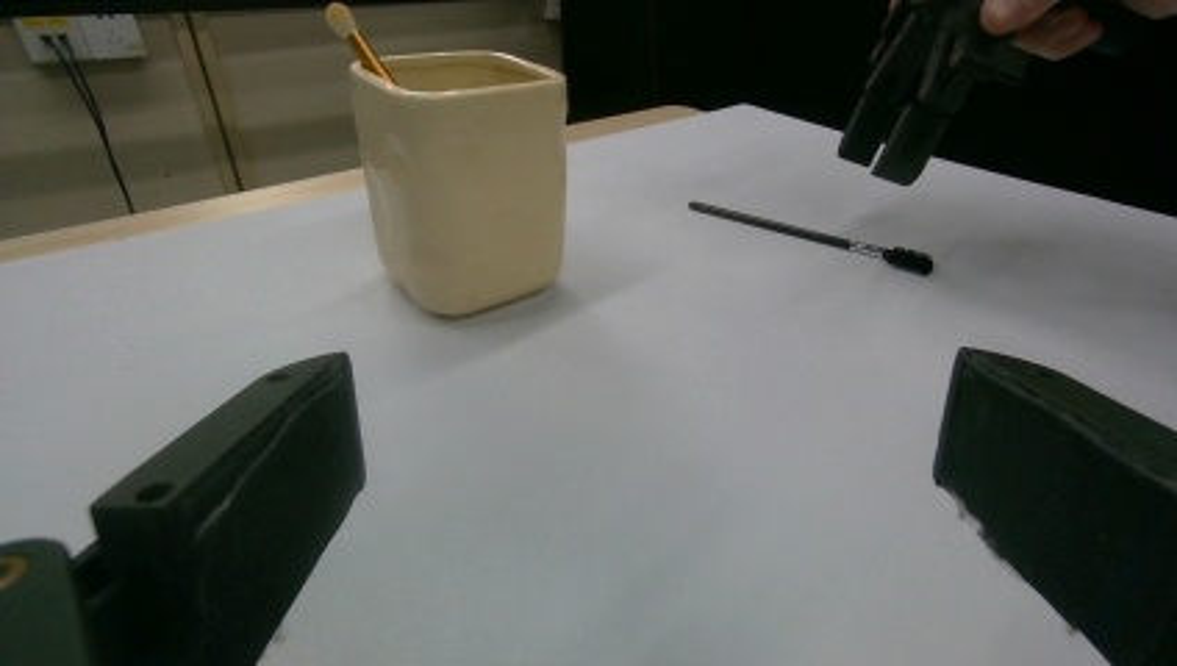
### If you measured the cream square cup with a tape, what would you get along its longest side? Answer in inches.
roughly 5.3 in

### Depth of the cream square cup from the viewer? Answer in inches.
roughly 9.7 in

### To pick up the cream square cup, how wide is it across? Answer in inches.
roughly 3.7 in

